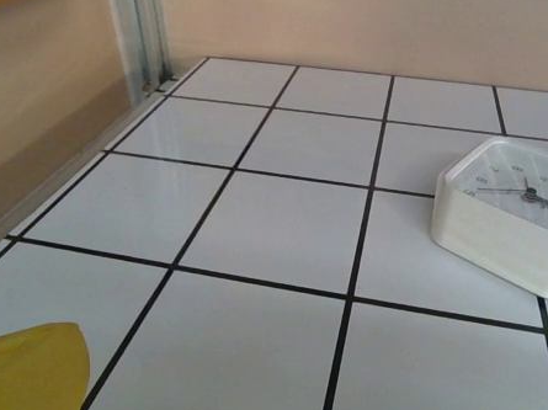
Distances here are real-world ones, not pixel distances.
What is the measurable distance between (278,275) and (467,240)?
106mm

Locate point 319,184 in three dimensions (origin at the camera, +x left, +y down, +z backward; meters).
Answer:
(-0.032, -0.015, -0.341)

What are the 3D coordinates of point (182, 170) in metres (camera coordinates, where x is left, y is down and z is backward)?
(0.065, -0.025, -0.360)

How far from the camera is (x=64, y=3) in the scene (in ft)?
1.355

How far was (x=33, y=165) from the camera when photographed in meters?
0.398

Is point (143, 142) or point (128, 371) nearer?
point (128, 371)

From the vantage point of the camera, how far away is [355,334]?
0.240 m

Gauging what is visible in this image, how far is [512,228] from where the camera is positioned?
0.795ft

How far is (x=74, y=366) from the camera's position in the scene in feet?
0.315

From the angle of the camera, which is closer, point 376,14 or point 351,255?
point 351,255

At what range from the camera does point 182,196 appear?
33.6cm

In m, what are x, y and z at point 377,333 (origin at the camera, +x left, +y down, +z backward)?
(-0.051, 0.063, -0.240)

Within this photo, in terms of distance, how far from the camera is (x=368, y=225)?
303mm

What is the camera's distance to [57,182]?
1.183ft

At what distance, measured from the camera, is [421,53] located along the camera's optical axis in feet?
1.518

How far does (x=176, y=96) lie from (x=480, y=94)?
28.9cm

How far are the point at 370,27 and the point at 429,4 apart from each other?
0.060 meters

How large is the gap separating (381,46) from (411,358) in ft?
1.106

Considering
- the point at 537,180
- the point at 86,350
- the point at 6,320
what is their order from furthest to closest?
the point at 537,180, the point at 6,320, the point at 86,350

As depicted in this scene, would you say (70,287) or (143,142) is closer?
(70,287)

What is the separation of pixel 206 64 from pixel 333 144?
0.673 ft

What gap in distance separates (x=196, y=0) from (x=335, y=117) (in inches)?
8.06

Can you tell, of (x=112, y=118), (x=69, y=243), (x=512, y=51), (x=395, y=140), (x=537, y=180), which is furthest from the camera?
(x=112, y=118)
